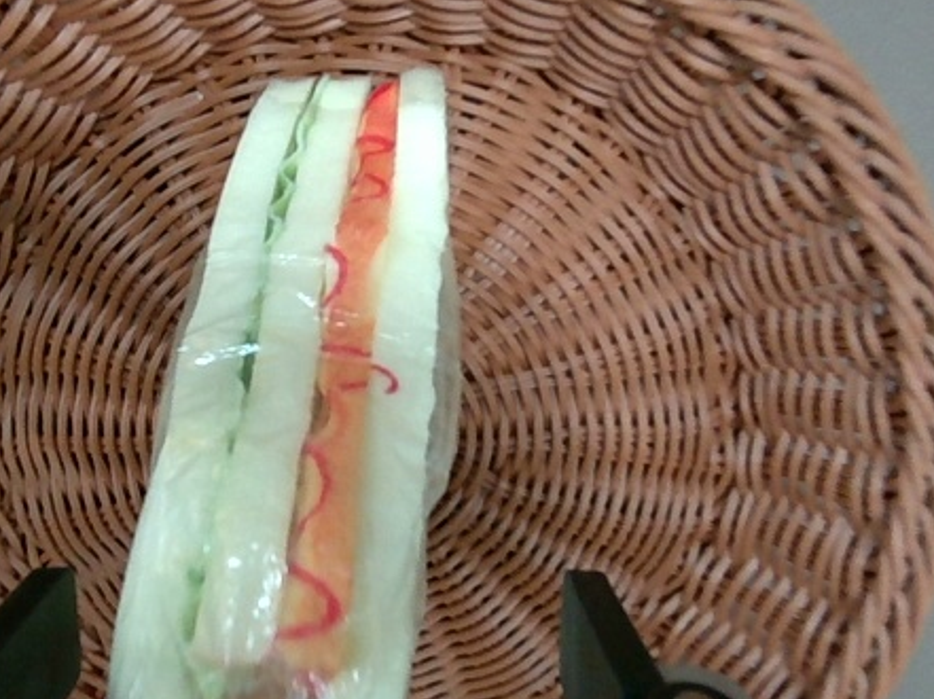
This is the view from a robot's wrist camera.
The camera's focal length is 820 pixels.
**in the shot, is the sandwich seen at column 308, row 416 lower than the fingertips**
no

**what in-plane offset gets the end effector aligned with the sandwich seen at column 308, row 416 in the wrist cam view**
1 millimetre left, 39 millimetres up

